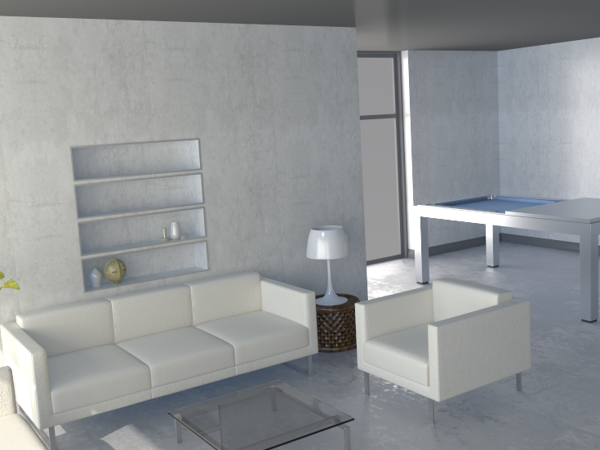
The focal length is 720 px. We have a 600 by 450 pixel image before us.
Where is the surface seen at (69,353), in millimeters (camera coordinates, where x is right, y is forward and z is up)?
(-1463, 4657, -815)

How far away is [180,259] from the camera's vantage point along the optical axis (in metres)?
5.54

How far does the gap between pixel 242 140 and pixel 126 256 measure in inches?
47.8

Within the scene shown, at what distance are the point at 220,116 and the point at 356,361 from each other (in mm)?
2064

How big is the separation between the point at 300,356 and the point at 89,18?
8.70ft

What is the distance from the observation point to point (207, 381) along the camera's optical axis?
4.59 m

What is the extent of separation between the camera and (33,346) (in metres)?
4.11

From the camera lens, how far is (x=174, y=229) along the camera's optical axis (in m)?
5.35

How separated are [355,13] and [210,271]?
217 centimetres

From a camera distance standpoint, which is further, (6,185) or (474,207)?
(474,207)

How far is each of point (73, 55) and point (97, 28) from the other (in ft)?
0.82

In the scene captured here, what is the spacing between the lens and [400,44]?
769cm

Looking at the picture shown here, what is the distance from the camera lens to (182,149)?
547 centimetres

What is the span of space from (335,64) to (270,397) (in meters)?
2.91

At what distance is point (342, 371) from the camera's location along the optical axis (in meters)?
5.10

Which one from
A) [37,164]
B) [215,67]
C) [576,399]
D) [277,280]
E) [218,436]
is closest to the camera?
[218,436]

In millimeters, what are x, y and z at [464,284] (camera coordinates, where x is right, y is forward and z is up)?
(1058, 4643, -384)

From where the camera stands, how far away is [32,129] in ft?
15.3

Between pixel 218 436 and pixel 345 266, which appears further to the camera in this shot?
pixel 345 266

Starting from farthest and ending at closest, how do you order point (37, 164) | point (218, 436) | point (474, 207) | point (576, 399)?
1. point (474, 207)
2. point (37, 164)
3. point (576, 399)
4. point (218, 436)

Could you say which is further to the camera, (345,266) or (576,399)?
(345,266)

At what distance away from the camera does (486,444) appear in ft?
12.7

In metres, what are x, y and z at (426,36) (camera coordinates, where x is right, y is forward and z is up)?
(1.23, 6.99, 1.83)
